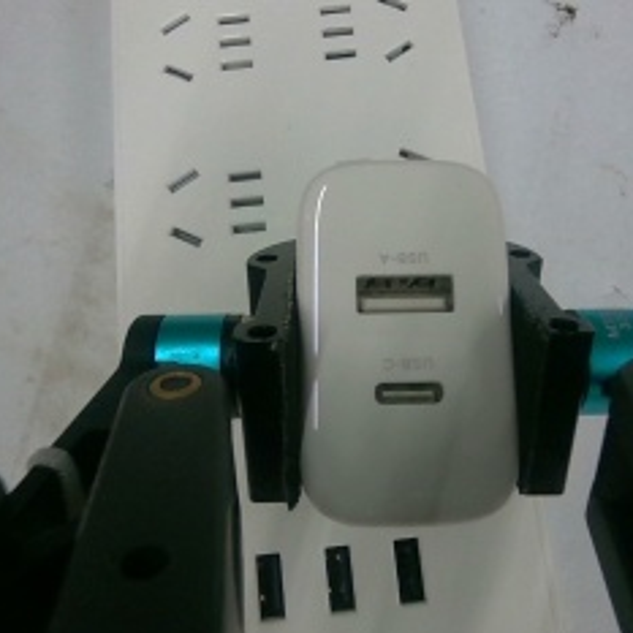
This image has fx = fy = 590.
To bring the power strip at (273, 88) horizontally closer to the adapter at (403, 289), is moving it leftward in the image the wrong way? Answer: Yes
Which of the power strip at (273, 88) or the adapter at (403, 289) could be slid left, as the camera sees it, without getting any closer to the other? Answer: The power strip
